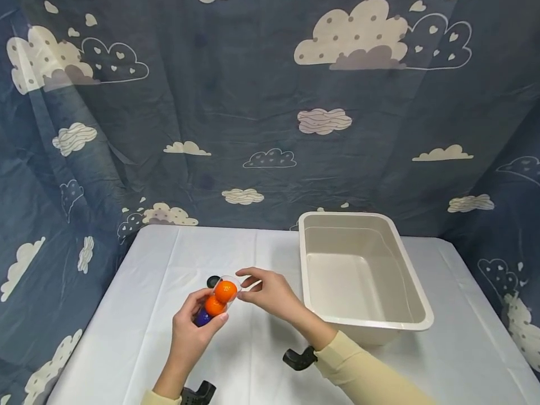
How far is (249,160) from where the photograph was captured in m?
0.71

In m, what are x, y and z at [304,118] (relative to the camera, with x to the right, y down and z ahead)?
(0.076, -0.214, 0.641)

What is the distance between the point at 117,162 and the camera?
2.267 feet

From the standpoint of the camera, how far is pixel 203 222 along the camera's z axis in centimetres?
90.1

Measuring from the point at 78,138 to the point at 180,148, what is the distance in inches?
9.60

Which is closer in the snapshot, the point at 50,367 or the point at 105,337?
the point at 50,367

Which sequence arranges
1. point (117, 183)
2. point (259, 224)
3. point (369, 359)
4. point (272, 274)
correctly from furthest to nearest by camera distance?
point (259, 224) > point (117, 183) > point (272, 274) > point (369, 359)

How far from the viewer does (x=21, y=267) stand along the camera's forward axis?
39.5 cm

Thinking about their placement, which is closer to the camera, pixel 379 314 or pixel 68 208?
pixel 68 208

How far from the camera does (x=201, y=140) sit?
0.68 m

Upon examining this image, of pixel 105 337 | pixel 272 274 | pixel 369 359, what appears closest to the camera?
pixel 369 359

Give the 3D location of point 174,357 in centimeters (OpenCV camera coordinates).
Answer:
(-15.7, 28.6, 43.3)

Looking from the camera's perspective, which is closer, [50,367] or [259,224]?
[50,367]

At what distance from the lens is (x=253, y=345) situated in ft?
2.07

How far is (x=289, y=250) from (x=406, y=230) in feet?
1.15

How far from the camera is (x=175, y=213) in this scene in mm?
872

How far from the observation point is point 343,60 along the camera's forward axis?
55.7 centimetres

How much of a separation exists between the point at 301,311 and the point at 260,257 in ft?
1.15

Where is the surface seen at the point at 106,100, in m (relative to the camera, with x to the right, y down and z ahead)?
(-0.369, -0.258, 0.568)

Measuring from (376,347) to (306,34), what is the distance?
0.74 meters

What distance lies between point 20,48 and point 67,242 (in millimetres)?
421

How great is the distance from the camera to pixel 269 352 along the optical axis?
0.63 meters

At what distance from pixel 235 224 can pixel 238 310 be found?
317mm
